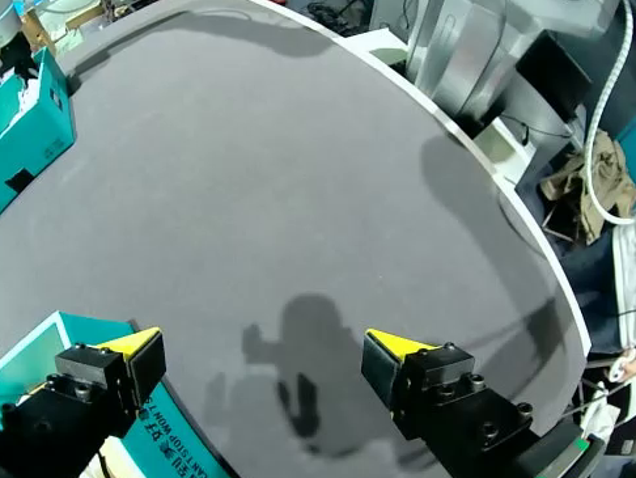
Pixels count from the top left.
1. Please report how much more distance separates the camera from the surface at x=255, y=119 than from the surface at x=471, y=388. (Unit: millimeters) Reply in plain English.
Roughly 348mm farther from the camera.
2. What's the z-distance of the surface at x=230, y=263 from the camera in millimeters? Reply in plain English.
Roughly 337mm from the viewpoint.
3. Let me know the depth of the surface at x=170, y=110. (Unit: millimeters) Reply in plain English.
Depth: 412mm.
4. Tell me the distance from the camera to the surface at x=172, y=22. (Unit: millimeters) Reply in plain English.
Roughly 535mm.
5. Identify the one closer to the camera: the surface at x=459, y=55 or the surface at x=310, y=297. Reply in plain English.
The surface at x=310, y=297 is in front.
